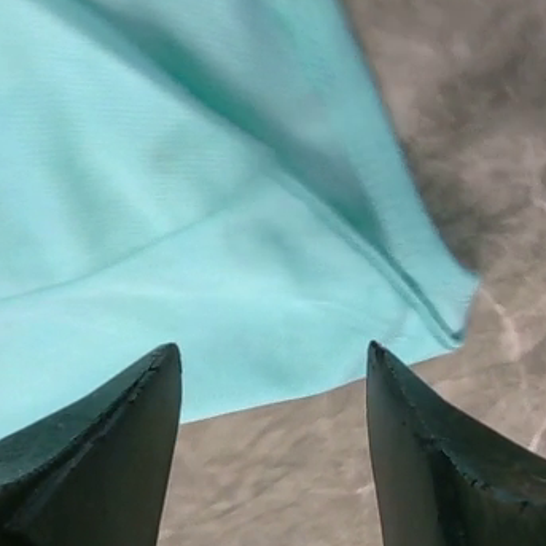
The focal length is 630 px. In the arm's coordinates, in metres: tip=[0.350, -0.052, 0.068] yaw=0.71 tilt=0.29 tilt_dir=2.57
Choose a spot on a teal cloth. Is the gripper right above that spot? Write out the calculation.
Teal cloth: pixel (80, 134)
Where the gripper would land: (293, 232)
Error right in the picture ~ -0.063 m
Error up in the picture ~ 0.031 m
Picture right, in the arm's axes = (cos(yaw), sin(yaw)) = (cos(0.71), sin(0.71)) = (0.758, 0.652)
Picture up, in the arm's axes = (-sin(yaw), cos(yaw)) = (-0.652, 0.758)
Move = error right * picture right + error up * picture up = -0.063 * (0.758, 0.652) + 0.031 * (-0.652, 0.758) = (-0.068, -0.018) m
New position = tip + move = (0.350, -0.052) + (-0.068, -0.018) = (0.282, -0.070) m
Length of the move = sqrt((-0.068)**2 + (-0.018)**2) = 0.070 m
Lined up (within 0.02 m)? 0.070 >= 0.02, so no
